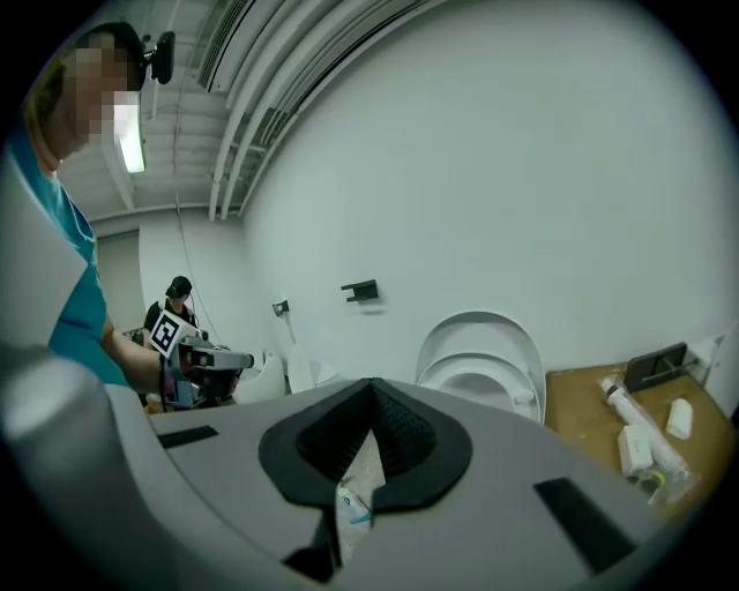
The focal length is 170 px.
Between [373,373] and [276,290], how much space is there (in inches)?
54.12

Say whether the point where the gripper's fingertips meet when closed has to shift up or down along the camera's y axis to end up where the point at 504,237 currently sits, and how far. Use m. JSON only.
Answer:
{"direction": "up", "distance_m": 0.247}

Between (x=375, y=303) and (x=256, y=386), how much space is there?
165.6cm

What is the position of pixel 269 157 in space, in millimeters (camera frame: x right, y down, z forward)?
(-999, -1341, 1305)

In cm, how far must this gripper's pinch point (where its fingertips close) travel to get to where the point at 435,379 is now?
47.3

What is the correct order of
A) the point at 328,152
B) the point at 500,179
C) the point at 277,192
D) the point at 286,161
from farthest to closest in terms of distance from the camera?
the point at 277,192, the point at 286,161, the point at 328,152, the point at 500,179

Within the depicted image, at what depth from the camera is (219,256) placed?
2.047 m

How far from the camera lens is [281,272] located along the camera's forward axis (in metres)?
1.597

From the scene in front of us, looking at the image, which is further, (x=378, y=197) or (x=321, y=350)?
(x=321, y=350)

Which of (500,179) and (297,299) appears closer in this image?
(500,179)

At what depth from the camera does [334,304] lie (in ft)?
3.768

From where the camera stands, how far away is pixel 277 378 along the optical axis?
176.8cm

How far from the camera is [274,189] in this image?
1.426 metres

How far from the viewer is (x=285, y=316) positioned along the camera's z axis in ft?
5.713

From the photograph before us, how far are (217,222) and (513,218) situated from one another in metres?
3.324

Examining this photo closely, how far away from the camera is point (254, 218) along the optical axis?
188.3cm

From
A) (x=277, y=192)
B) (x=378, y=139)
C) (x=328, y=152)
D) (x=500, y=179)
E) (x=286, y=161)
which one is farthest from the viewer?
(x=277, y=192)

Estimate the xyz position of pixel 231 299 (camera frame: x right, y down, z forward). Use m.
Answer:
(-2.028, 0.088, 2.128)

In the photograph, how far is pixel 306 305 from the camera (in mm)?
1393

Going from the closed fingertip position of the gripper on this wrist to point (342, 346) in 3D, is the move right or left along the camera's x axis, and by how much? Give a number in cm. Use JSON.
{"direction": "left", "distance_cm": 19.8}

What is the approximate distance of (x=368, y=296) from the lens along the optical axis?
909mm

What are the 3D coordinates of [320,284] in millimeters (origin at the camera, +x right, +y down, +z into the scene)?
(-361, -64, 1207)

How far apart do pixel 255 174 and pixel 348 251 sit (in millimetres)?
1711

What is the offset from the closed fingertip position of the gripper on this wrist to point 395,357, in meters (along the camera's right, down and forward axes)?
(0.139, 0.294, 0.800)

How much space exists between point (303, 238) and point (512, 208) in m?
1.272

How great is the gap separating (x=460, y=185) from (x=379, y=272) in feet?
1.724

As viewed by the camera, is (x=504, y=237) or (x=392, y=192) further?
(x=392, y=192)
